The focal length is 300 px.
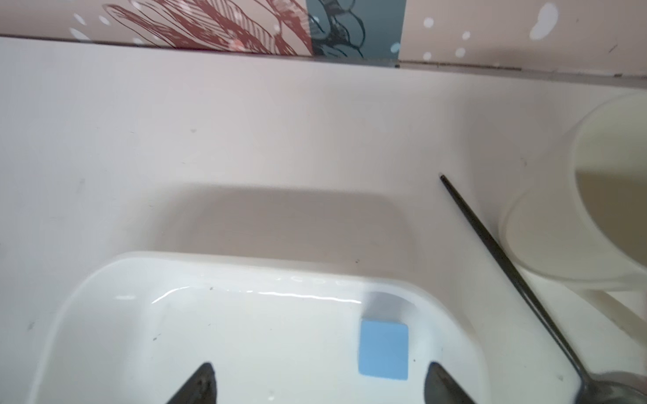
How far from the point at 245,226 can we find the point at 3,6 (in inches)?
14.76

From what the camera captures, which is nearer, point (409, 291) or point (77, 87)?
point (409, 291)

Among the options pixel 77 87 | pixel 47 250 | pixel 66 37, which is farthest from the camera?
pixel 66 37

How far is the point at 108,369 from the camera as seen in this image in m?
0.201

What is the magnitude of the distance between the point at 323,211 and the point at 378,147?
70 mm

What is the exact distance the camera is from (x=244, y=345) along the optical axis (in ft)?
0.710

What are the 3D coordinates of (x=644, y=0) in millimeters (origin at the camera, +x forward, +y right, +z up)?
(224, 237, 139)

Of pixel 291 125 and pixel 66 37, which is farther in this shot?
pixel 66 37

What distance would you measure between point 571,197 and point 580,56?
0.216 m

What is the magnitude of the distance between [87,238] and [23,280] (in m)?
0.064

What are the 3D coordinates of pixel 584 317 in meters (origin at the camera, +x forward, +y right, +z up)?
(0.201, 0.178, -0.074)

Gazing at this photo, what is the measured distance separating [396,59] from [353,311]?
23.1 cm

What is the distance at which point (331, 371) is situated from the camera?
206 millimetres

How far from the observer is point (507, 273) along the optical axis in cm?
21.1

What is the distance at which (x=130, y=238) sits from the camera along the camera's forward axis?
0.833ft

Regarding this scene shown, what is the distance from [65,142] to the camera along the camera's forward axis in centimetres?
29.2

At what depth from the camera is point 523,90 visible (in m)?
0.255

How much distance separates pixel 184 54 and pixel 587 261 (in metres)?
0.358

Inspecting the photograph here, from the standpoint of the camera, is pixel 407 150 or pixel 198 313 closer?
pixel 198 313

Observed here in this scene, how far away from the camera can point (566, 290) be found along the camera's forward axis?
0.680ft

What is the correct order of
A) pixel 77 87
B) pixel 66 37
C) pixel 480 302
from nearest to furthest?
pixel 480 302, pixel 77 87, pixel 66 37

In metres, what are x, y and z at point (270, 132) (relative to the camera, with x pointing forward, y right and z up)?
(0.269, -0.048, 0.058)

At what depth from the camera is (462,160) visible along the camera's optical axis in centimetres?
24.2
